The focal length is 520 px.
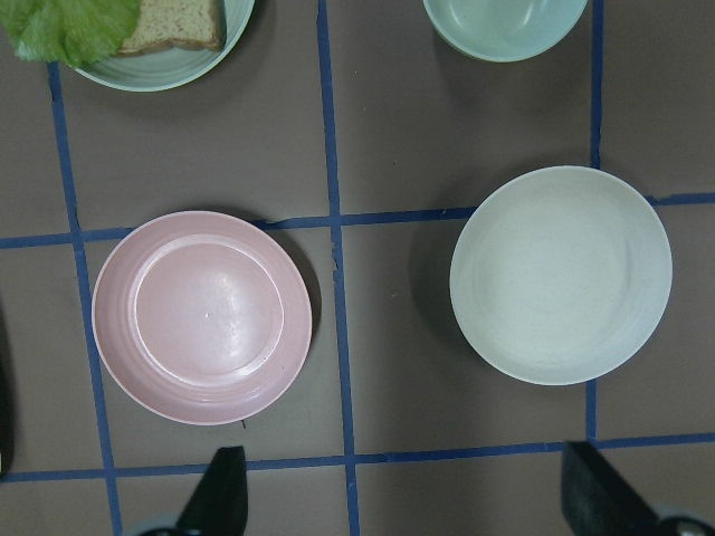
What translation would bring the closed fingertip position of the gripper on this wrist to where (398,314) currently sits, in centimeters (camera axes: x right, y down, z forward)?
(2.3, -1.3, 34.1)

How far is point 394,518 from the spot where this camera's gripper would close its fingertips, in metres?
0.42

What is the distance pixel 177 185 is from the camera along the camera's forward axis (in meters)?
0.48

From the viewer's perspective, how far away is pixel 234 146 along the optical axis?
0.48 m

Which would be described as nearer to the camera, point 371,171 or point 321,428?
point 371,171

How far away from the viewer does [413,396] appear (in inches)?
20.23

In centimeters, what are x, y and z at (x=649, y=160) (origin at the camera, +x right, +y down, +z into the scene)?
(26.6, -9.9, 47.7)

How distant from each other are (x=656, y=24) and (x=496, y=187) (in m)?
0.20

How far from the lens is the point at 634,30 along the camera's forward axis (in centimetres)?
46.1

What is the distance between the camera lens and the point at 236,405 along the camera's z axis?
506mm

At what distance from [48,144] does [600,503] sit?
1.720 feet

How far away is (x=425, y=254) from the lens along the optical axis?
492 millimetres

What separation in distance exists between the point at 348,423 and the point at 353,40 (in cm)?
36.5

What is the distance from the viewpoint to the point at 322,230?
0.49 meters

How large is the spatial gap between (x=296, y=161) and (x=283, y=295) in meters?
0.13

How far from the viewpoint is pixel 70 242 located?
49.1cm

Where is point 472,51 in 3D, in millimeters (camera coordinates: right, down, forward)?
(90, -178, 426)

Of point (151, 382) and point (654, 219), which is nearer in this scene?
point (654, 219)

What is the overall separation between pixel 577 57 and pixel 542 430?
1.172ft

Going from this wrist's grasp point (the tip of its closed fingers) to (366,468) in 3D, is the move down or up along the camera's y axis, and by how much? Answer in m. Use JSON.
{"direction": "down", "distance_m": 0.147}

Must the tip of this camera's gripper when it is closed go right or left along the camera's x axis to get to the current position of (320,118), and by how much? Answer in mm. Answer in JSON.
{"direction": "left", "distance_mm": 51}

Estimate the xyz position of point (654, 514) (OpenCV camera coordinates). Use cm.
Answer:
(6.5, 5.5, 11.5)

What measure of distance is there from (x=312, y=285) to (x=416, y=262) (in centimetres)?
10.2

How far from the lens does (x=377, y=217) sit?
48.7cm

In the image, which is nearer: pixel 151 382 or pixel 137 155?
pixel 137 155
